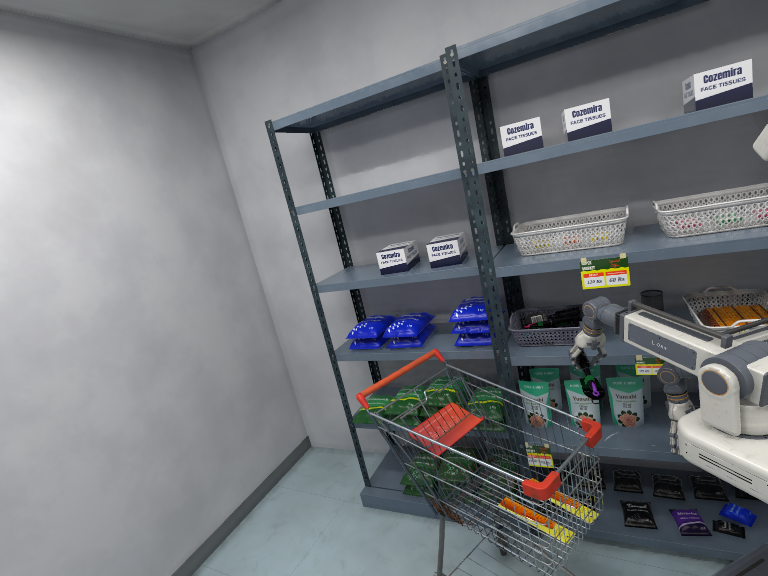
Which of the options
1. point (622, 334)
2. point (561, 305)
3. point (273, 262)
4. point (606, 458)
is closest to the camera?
point (622, 334)

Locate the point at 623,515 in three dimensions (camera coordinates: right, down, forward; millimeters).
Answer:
(1038, 986, 1849)

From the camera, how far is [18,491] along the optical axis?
162.1cm

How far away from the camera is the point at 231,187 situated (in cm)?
269.2

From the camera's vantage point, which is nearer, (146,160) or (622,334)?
(622,334)

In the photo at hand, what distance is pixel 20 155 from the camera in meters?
1.730

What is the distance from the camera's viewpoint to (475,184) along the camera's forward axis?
159.4 cm

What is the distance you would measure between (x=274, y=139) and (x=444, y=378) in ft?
4.706

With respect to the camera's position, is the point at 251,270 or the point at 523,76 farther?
the point at 251,270

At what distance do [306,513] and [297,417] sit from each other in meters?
0.708

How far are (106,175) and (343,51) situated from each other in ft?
4.235

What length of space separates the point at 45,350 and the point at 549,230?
2070 mm

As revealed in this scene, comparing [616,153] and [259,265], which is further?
[259,265]

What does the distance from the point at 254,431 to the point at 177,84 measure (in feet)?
6.871

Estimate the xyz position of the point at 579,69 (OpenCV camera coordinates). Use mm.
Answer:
(793, -886, 1731)

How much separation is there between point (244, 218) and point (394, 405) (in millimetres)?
1515

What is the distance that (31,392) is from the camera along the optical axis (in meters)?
1.686

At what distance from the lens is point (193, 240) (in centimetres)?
240.9

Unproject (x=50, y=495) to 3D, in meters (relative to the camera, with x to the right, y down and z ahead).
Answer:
(-1.335, 0.831, 1.709)

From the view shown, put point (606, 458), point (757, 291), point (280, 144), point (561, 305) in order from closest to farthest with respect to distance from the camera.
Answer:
point (757, 291) → point (561, 305) → point (606, 458) → point (280, 144)

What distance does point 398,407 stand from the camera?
2.164m

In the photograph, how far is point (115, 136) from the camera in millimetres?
2077

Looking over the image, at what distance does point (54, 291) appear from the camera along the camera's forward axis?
178.9 centimetres
